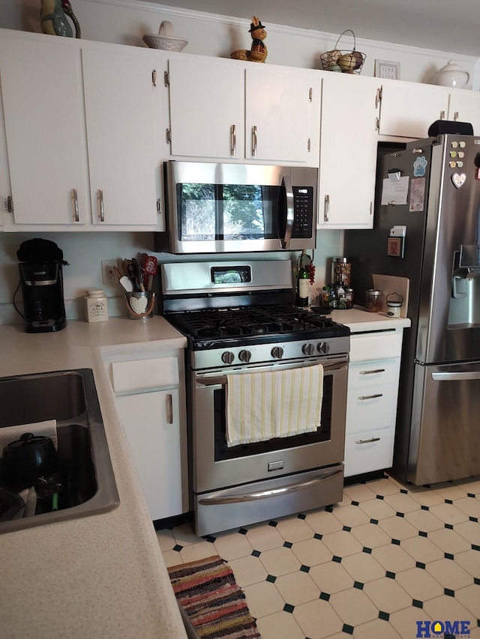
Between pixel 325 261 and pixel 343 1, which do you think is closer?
pixel 343 1

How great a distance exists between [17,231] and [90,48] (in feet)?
2.84

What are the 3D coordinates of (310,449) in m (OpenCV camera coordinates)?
(0.35, 0.65, 2.24)

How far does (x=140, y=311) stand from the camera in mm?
2352

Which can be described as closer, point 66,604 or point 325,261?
point 66,604

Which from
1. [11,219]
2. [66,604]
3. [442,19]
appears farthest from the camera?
[442,19]

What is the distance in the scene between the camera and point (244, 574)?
192cm

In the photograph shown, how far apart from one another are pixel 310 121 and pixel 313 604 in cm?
225

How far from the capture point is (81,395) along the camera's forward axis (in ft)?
4.42

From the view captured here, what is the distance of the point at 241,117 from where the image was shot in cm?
225

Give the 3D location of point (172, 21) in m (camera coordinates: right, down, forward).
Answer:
(-0.35, -1.55, 2.33)

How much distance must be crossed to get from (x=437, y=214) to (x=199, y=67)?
4.44 feet

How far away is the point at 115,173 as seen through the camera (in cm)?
209

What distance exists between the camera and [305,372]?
2.10 metres

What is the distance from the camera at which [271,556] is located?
202 cm

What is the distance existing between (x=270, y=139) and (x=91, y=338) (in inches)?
52.7

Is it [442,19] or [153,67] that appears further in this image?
[442,19]

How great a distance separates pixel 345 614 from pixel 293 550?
383 millimetres

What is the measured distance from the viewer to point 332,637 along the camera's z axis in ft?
5.31

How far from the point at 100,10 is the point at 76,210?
40.3 inches

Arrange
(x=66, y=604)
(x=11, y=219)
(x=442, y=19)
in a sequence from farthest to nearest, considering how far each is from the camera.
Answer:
(x=442, y=19) > (x=11, y=219) > (x=66, y=604)

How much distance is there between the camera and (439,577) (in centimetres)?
189

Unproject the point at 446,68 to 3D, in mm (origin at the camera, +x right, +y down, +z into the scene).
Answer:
(1240, -1508, 2703)
